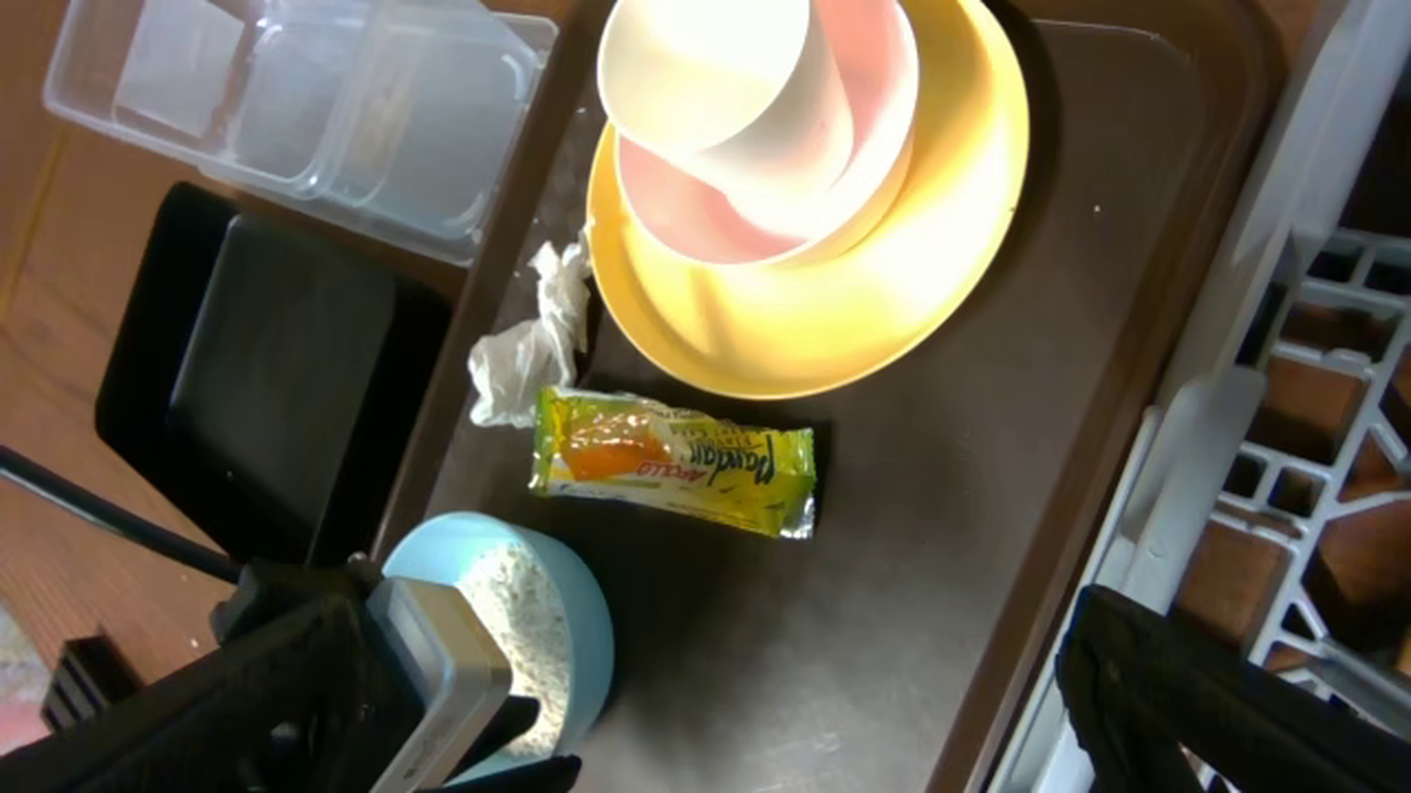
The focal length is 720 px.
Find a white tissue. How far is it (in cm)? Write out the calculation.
Pixel: (521, 360)
Edges: (483, 423), (590, 264)
Size in pixels = sqrt((590 - 483)**2 + (423 - 264)**2) = 192 px
Real size ~ 8.9 cm
Depth = focal length * real size / size in pixels = 720 * 8.9 / 192 = 33.4 cm
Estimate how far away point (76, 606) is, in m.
0.554
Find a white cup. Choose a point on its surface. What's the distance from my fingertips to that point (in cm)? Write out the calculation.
Where the fingertips would meet: at (697, 656), depth ~ 9.5 cm
White cup: at (717, 67), depth ~ 23.1 cm
Forward = object depth - fingertip depth = 23.1 - 9.5 = 13.6 cm
Right of the fingertips ~ 0.6 cm
Down from the fingertips ~ -14.1 cm
Straight-line distance = sqrt(forward**2 + right**2 + down**2) = sqrt(13.6**2 + 0.6**2 + (-14.1)**2) = 19.6 cm
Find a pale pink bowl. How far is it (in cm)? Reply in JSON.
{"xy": [717, 230], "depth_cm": 29.3}
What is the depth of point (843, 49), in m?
0.248
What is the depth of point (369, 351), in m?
0.418
